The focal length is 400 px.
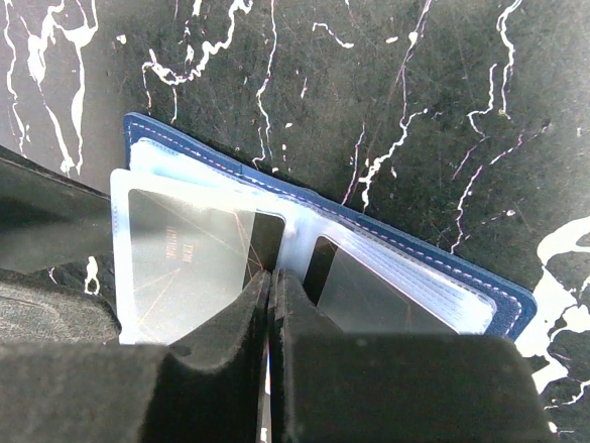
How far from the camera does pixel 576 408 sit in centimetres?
11.9

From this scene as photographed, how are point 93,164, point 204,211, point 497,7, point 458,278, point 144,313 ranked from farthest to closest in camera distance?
point 93,164
point 144,313
point 204,211
point 458,278
point 497,7

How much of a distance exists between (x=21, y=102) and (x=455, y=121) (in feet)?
0.652

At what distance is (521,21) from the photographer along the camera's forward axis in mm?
89

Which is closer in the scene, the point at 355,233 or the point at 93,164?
the point at 355,233

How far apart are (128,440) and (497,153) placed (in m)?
0.103

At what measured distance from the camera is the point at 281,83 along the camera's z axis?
12.3 cm

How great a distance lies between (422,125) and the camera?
4.26 inches

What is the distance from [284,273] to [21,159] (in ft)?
0.345

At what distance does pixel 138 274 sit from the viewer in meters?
0.156

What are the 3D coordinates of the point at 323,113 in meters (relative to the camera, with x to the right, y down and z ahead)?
(0.009, -0.032, 0.121)

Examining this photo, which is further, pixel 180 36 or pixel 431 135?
pixel 180 36

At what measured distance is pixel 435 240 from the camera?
0.392 ft

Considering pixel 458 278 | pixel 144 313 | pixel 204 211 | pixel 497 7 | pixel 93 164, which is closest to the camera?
pixel 497 7

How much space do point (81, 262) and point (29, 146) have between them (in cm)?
6.8

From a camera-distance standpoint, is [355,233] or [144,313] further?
[144,313]

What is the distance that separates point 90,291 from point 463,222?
0.215 meters

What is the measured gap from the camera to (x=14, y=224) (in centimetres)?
14.8

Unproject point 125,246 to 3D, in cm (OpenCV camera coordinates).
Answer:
(-6.6, 1.0, 15.5)

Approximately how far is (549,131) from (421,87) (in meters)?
0.033

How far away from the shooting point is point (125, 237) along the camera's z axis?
0.506 feet

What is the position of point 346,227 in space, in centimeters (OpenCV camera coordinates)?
(1.6, 0.2, 12.5)

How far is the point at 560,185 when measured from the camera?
9.8 centimetres
